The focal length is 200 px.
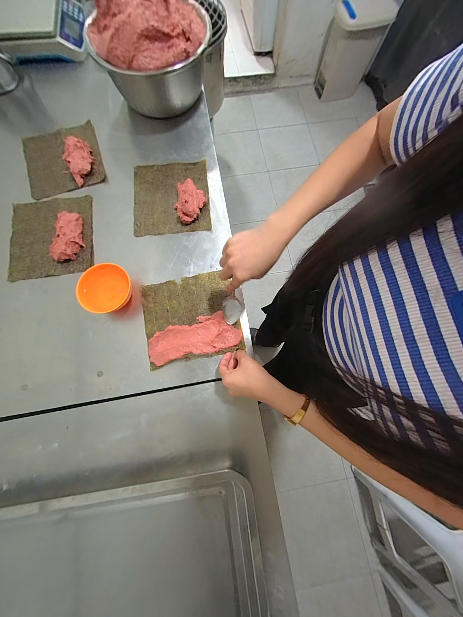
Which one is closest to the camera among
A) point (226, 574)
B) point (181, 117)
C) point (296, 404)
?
point (296, 404)

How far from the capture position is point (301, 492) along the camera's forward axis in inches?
41.43

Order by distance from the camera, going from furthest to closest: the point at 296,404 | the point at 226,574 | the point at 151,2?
the point at 151,2 > the point at 226,574 > the point at 296,404

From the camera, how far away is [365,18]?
4.298 ft

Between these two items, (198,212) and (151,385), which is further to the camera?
(198,212)

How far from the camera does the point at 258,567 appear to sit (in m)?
0.350

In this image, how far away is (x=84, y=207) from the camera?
1.645 feet

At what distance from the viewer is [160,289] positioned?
0.458 meters

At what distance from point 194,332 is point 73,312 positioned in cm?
27.4

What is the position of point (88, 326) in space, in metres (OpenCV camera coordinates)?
(-0.310, 0.039, 0.443)

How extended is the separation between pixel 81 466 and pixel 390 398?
0.529 metres

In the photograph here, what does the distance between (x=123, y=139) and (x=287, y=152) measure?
146.5cm

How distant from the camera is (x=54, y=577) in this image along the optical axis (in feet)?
1.142

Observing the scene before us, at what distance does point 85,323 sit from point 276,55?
233.7 centimetres

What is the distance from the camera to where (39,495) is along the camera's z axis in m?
0.380

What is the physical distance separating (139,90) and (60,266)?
465 mm

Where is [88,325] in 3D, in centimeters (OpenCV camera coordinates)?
(-31.1, 3.6, 44.4)

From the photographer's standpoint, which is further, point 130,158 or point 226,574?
point 130,158

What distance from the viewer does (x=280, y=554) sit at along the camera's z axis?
0.364 m

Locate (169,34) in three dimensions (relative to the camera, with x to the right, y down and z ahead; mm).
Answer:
(-137, -600, 447)

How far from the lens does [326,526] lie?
1025 mm

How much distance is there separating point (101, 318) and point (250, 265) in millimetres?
352

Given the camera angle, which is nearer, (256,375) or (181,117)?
(256,375)
